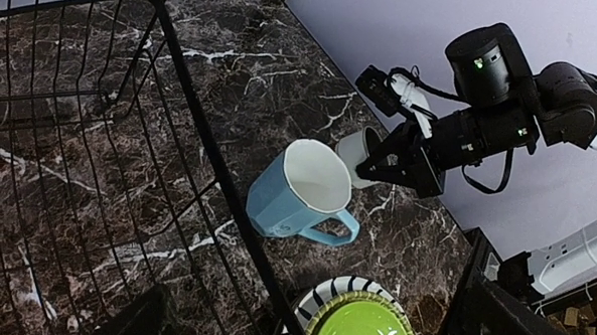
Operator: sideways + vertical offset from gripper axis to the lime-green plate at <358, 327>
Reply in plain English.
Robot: Slide 4.7 centimetres right and 25.8 centimetres down.
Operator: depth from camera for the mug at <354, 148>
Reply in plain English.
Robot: About 42.0 centimetres.
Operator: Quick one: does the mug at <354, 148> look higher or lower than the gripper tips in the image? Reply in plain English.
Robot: In the image, the mug at <354, 148> appears higher than the gripper tips.
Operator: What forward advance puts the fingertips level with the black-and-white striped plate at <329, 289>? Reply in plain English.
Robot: It's 19.3 centimetres.
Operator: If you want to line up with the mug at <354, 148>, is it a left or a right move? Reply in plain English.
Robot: For the mug at <354, 148>, it's right.
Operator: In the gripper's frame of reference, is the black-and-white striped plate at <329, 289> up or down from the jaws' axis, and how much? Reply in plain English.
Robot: Move 23.5 centimetres down.
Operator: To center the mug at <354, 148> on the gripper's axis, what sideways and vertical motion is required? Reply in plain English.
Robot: Move the gripper 4.6 centimetres right and 11.3 centimetres down.
